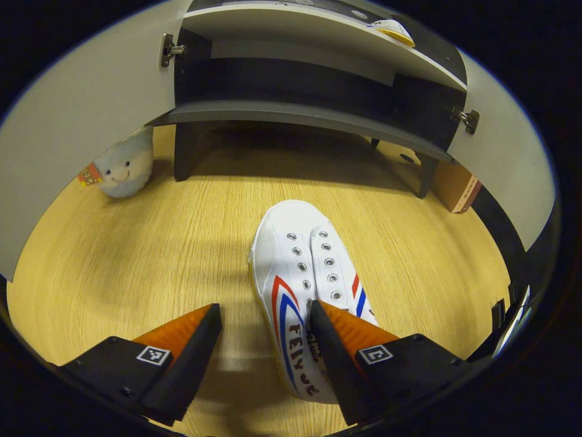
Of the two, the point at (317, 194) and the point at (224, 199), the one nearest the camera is the point at (224, 199).
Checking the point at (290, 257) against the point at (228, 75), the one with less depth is the point at (290, 257).
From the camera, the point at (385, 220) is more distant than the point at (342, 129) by 6 centimetres.
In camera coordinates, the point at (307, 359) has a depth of 11 centimetres.
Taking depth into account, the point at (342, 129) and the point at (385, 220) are 16 centimetres apart.
